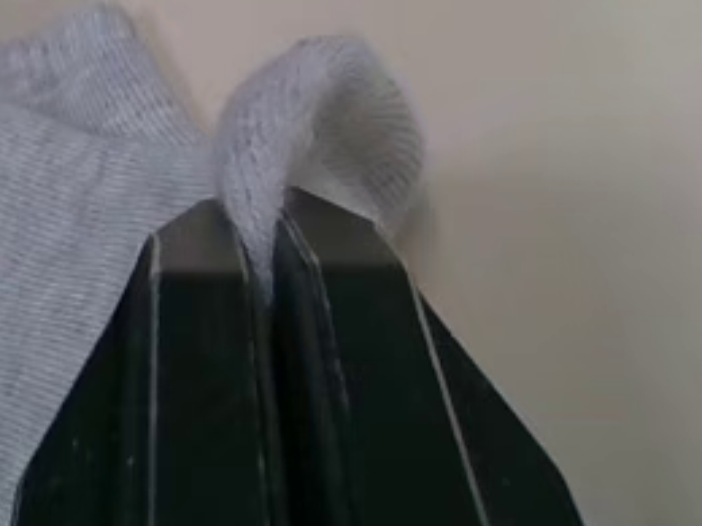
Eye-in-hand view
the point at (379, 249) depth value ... 3.2 in
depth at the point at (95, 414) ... 2.7 in
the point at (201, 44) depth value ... 7.4 in
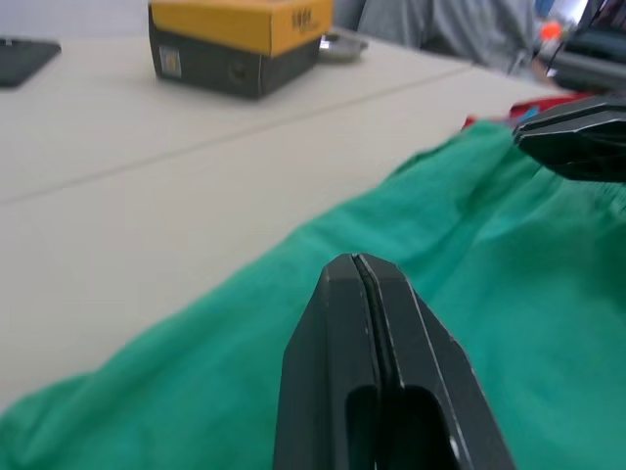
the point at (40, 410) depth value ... 4.3 in
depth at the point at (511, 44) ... 37.2 in
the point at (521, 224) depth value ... 6.6 in
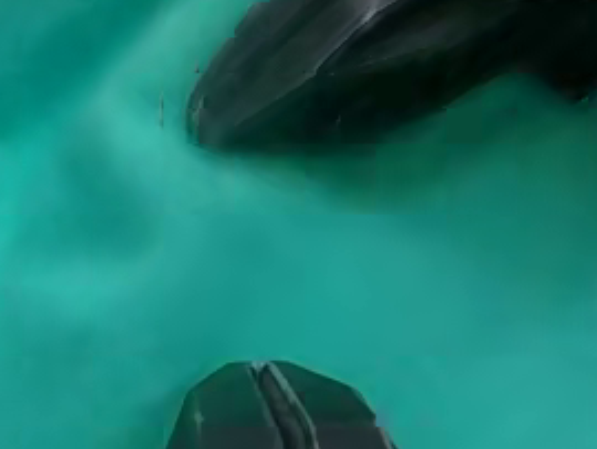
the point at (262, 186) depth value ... 4.7 in
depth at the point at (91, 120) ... 4.9 in
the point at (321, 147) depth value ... 5.1 in
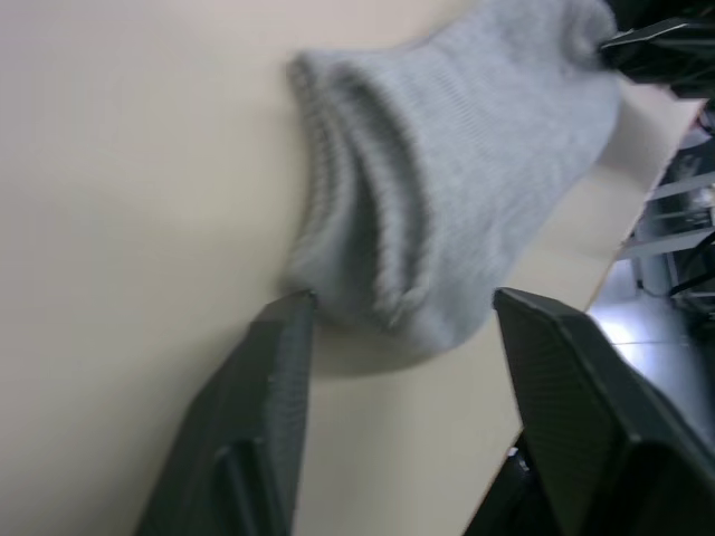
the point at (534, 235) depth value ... 6.3 in
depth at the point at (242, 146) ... 4.1 in
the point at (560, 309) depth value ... 3.1 in
